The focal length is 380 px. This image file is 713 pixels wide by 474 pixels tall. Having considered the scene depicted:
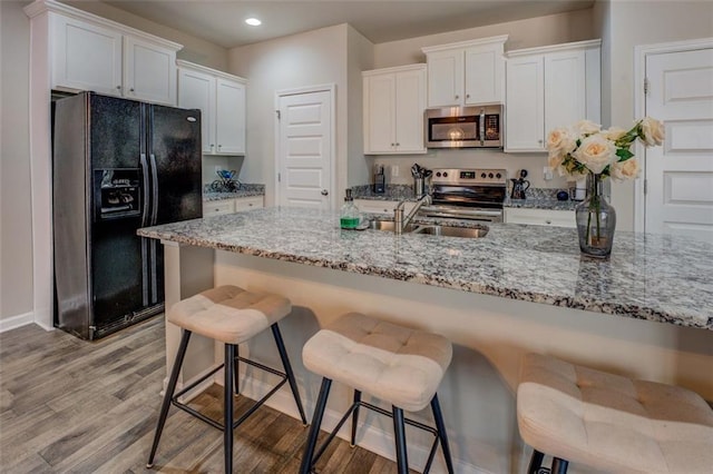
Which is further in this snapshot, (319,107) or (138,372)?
(319,107)

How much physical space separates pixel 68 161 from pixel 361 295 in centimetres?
255

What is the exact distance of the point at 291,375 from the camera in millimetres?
1811

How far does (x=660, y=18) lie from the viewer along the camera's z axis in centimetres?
281

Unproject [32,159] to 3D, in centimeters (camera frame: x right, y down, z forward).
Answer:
(-253, -61, 301)

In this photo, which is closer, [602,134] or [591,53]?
[602,134]

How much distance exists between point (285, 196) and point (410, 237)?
307cm

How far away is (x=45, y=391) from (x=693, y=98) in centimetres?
466

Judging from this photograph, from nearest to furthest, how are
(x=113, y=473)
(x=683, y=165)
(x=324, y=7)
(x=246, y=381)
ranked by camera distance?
(x=113, y=473), (x=246, y=381), (x=683, y=165), (x=324, y=7)

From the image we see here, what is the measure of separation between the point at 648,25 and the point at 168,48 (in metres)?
4.05

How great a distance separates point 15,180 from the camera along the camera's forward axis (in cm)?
296

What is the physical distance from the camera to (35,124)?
117 inches

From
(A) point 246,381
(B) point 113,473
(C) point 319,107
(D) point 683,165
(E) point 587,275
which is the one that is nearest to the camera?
(E) point 587,275

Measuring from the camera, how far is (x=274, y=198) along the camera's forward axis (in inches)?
182

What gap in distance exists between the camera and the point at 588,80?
337cm

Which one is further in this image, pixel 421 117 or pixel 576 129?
pixel 421 117

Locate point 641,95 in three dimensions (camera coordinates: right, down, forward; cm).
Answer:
(215, -107, 291)

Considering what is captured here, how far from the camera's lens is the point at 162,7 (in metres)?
3.54

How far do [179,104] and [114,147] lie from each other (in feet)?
4.15

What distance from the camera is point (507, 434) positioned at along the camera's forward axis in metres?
1.41

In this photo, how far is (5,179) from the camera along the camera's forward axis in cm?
290

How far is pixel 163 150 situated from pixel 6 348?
5.90 feet

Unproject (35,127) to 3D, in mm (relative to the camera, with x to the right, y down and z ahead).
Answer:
(-2480, -847, 2969)
